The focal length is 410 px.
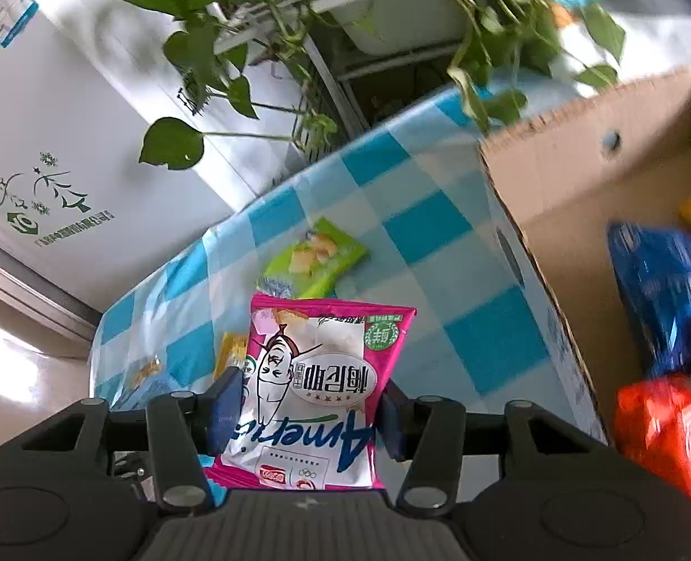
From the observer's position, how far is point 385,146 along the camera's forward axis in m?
0.388

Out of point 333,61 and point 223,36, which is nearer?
point 223,36

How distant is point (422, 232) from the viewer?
309mm

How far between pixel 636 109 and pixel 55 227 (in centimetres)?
63.9

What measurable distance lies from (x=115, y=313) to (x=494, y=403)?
409 millimetres

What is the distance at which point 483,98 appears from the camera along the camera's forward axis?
30.9 cm

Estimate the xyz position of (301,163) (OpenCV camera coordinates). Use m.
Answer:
(-0.059, -0.159, 0.549)

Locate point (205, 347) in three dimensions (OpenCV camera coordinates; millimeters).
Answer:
(-118, 58, 336)

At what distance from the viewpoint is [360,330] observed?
0.125 metres

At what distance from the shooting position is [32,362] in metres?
0.987

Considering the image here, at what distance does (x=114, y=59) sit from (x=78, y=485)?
337 millimetres

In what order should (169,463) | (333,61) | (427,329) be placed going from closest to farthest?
(169,463)
(427,329)
(333,61)

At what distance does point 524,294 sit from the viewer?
0.241m

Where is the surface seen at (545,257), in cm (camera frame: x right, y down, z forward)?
(12.5, -1.3, 24.0)

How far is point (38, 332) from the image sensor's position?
750 mm

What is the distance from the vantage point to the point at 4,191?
0.397 meters

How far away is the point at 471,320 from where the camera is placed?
25.4 cm

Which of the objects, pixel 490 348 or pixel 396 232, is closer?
pixel 490 348

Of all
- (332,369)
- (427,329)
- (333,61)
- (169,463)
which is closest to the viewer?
(169,463)

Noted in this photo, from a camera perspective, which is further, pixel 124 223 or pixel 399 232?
pixel 124 223

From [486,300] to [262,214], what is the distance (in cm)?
24.1

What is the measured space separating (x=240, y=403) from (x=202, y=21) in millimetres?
302

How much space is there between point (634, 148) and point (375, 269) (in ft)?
0.687
